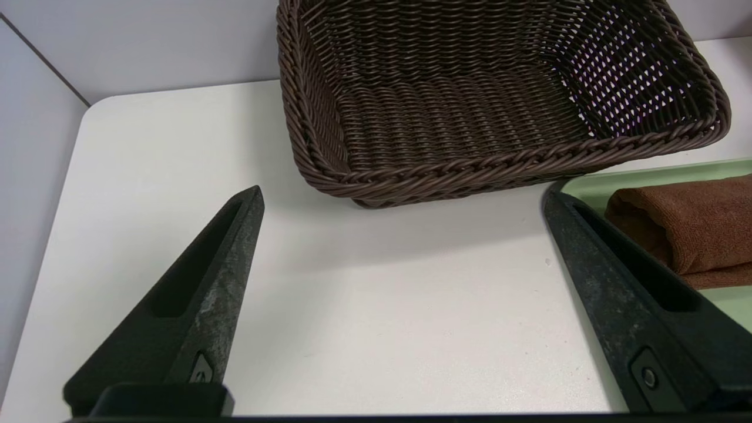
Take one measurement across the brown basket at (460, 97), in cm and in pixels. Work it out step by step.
Actual size ~ 29.6 cm
Opposite edges: (284, 103), (728, 103)
Size in the image = 728 - 284 = 444 px
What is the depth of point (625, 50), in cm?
31.3
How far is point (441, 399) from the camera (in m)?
0.260
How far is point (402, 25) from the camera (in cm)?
33.4
